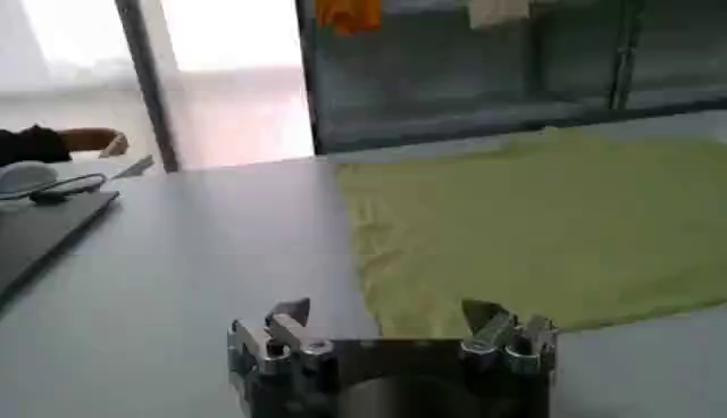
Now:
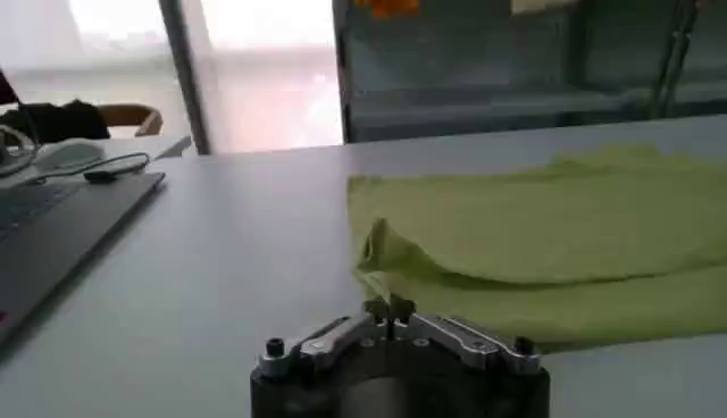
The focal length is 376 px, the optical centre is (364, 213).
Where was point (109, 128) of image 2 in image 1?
[71, 152]
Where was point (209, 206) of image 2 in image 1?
[164, 220]
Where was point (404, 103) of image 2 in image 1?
[373, 118]
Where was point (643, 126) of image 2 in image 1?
[596, 129]
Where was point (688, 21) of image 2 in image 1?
[631, 33]
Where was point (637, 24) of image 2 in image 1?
[589, 38]
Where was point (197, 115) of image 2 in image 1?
[164, 136]
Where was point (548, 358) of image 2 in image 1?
hidden
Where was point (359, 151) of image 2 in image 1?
[322, 162]
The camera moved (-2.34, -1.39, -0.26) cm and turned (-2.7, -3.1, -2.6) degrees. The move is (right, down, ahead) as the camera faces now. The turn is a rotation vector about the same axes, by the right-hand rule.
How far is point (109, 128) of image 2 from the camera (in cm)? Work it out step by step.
Match in image 1: (71, 152)
Lens distortion: small
Corrected for the turn = (71, 152) rotated by (2.7, 3.1, 2.6) degrees = (103, 124)
Disparity in x = 103 - 109 = -6 px, too small to triangulate
Estimated depth: about 161.4 cm
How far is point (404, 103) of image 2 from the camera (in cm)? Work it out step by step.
Match in image 1: (373, 118)
Lens distortion: small
Corrected for the turn = (373, 118) rotated by (2.7, 3.1, 2.6) degrees = (398, 100)
Disparity in x = 398 - 404 = -6 px, too small to triangulate
Estimated depth: about 130.0 cm
